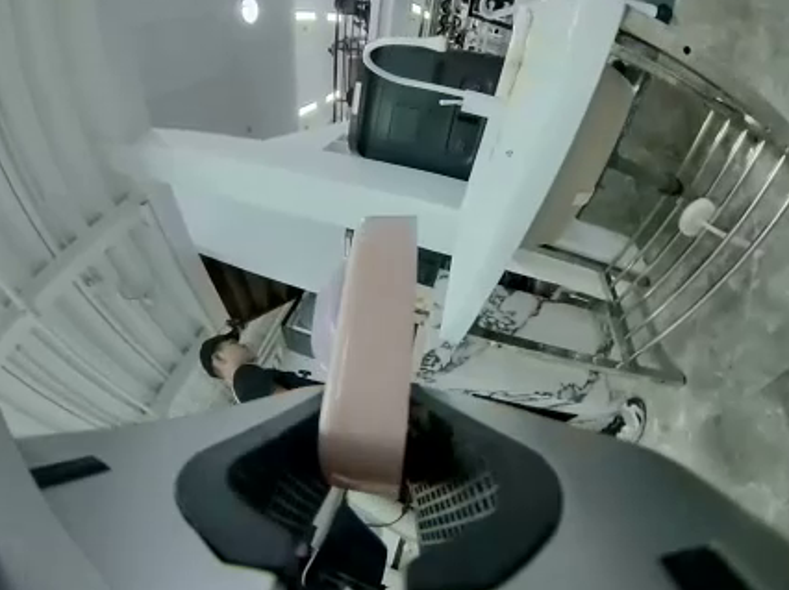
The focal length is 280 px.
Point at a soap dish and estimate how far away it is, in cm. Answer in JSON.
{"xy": [369, 335], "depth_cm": 9.3}
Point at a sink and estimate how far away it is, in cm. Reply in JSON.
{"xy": [426, 122], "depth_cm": 109.5}
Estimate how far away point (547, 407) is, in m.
0.866
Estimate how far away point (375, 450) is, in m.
0.075
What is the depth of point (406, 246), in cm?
10.5
